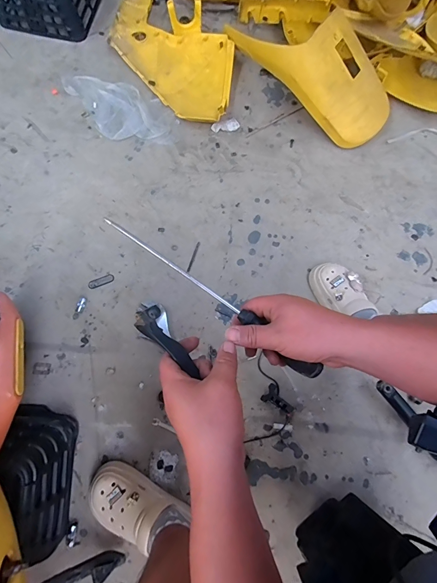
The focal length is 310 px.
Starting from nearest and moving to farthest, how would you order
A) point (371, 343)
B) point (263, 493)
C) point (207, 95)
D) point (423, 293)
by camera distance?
point (371, 343), point (263, 493), point (423, 293), point (207, 95)

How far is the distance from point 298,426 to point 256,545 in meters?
0.57

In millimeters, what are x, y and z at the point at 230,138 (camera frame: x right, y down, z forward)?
(40, -491, 987)

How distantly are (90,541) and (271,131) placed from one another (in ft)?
3.92

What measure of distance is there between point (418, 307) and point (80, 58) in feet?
4.41

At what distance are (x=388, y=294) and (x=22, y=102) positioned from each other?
4.209 feet

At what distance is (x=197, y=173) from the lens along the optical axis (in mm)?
953

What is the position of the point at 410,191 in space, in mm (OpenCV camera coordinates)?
(585, -304, 939)

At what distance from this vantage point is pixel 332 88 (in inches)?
34.13

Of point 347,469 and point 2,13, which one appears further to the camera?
point 2,13

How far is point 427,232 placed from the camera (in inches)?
35.80

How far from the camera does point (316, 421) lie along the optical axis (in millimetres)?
780

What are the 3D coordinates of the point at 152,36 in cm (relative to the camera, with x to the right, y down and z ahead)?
(-22.7, -88.2, 106.4)

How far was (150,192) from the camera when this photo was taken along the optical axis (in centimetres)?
93.9

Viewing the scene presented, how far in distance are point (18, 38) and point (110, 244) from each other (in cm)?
86.9

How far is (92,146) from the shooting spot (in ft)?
3.17

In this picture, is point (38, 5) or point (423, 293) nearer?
point (423, 293)

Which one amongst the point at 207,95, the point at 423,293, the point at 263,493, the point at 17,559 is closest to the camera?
the point at 17,559

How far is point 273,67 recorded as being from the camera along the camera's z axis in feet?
2.97

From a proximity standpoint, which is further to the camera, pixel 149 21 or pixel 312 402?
pixel 149 21

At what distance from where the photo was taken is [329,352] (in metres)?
0.31

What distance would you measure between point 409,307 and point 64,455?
931mm

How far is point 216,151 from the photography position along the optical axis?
97.7cm
